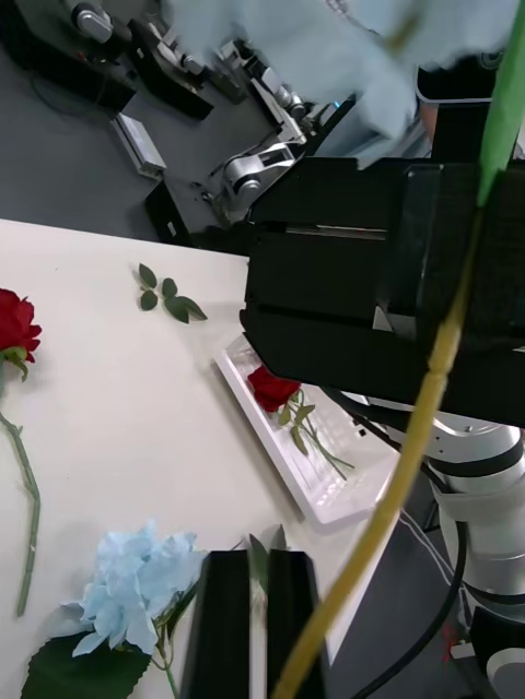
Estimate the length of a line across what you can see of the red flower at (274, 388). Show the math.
Real size ≈ 7.8 cm
Edges: (256, 370), (287, 401)
Size in pixels = √((287 - 256)² + (401 - 370)²) = 44 px
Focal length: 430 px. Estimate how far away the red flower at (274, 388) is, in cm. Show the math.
Depth = focal length · real size / size in pixels = 430 · 7.8 / 44 = 76.2 cm
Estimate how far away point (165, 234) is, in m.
2.248
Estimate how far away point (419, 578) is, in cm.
244.3
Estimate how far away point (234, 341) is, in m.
0.725
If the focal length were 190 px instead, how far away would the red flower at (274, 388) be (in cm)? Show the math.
Depth = focal length · real size / size in pixels = 190 · 7.8 / 44 = 33.7 cm
